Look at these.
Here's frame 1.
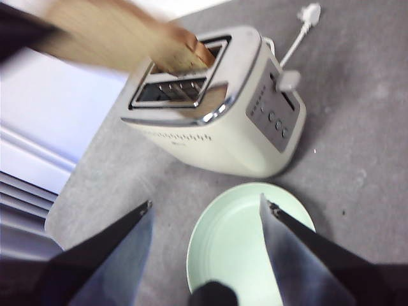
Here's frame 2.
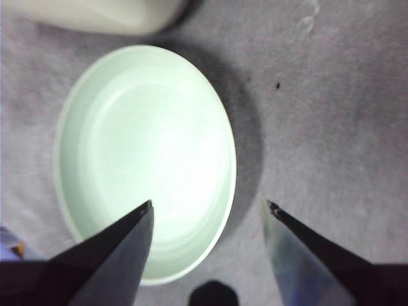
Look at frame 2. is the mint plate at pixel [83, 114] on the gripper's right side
No
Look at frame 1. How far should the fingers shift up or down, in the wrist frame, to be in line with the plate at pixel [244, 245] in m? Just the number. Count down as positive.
0.200
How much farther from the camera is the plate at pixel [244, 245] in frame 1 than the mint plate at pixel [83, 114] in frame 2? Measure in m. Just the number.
0.128
